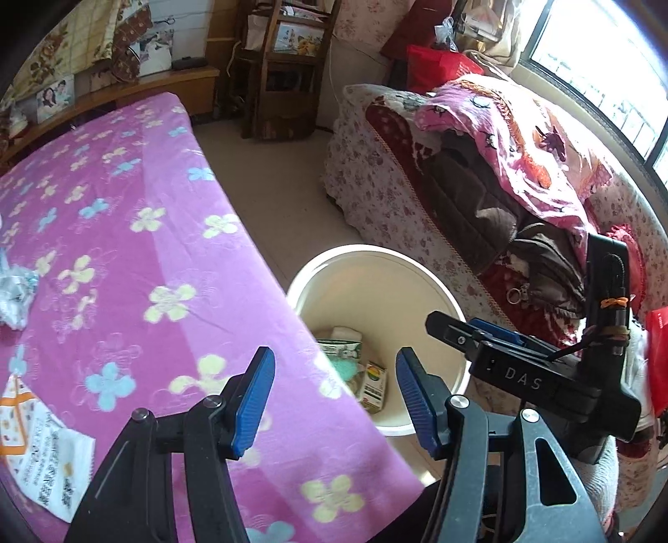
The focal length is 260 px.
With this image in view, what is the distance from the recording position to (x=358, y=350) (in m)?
0.485

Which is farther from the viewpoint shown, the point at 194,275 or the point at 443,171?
the point at 443,171

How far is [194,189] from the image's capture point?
24.0cm

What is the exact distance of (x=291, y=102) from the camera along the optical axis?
106.3 cm

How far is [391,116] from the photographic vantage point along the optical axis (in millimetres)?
544

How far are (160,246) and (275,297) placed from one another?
11.8 centimetres

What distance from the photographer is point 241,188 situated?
0.922 meters

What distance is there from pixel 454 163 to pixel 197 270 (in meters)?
0.524

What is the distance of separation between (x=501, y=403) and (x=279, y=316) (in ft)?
2.534

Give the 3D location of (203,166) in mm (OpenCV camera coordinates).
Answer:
(-164, -152, 268)

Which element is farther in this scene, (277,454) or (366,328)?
(366,328)

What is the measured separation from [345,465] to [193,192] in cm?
28.9

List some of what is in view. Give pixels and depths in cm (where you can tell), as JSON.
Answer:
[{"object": "wooden shelf", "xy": [288, 71], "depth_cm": 98.4}, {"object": "bin", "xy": [376, 255], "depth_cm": 37.7}, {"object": "printed paper packet", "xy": [38, 451]}, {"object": "crumpled silver wrapper", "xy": [17, 293]}, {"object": "pink flowered table", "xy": [146, 188], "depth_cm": 22.4}]

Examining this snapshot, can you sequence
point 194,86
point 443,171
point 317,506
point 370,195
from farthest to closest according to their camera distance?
1. point 194,86
2. point 370,195
3. point 443,171
4. point 317,506

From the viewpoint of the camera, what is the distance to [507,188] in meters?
0.449

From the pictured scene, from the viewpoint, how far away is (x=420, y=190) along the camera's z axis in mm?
566

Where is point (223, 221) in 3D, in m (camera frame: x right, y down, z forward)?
(-0.106, -0.063, 0.225)

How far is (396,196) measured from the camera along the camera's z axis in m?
0.662
